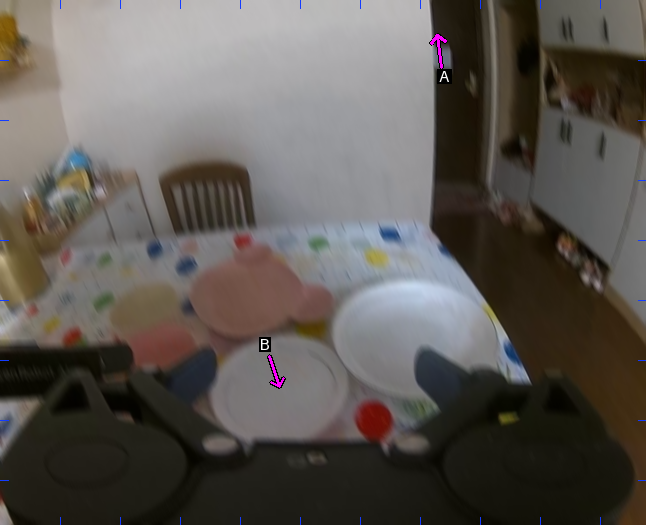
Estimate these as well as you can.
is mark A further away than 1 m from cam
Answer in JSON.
{"result": true}
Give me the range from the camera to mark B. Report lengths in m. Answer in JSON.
{"result_m": 0.352}
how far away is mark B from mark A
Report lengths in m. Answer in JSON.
{"result_m": 3.077}
